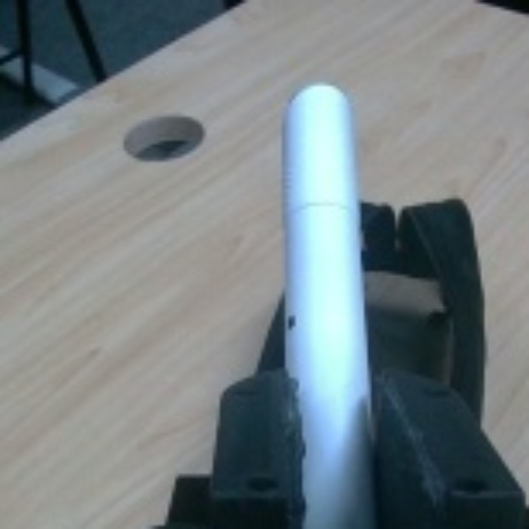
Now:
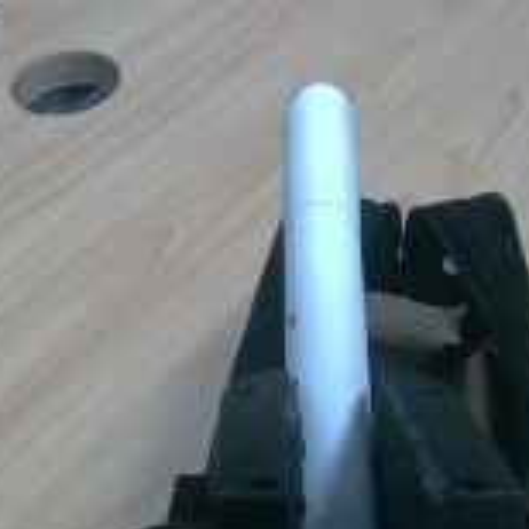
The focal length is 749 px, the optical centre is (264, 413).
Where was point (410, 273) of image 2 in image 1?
[406, 257]
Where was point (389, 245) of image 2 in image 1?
[388, 237]
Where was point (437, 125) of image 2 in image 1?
[441, 164]
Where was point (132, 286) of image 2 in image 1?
[212, 276]
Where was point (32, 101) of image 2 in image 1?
[139, 152]
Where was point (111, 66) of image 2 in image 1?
[197, 126]
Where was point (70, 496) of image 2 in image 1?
[169, 407]
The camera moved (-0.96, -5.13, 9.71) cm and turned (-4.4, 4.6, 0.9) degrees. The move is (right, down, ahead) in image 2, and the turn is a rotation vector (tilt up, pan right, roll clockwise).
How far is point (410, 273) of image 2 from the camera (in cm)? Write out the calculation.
In image 1: (406, 257)
Lens distortion: small
Without the rotation = (406, 257) rotated by (4.4, -4.6, -0.9) degrees = (344, 196)
Disparity in y = 196 - 273 = -77 px
Pixels from centre = 196 - 413 = -217 px
Depth = (focal length * move down - pixels from centre * move ahead) / disparity = (749 * (-5.13) - (-217) * 9.71) / (-77) = (-3842.37 - (-2107.07)) / (-77) = -1735.3 / (-77) = 22.5 cm
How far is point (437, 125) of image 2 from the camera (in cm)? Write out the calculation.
In image 1: (441, 164)
Lens distortion: small
Without the rotation = (441, 164) rotated by (4.4, -4.6, -0.9) degrees = (378, 100)
Disparity in x = 378 - 437 = -59 px
Pixels from centre = 378 - 264 = 114 px
Depth = (focal length * move right - pixels from centre * move ahead) / disparity = (749 * (-0.96) - 114 * 9.71) / (-59) = (-719.04 - 1106.94) / (-59) = -1825.98 / (-59) = 30.9 cm
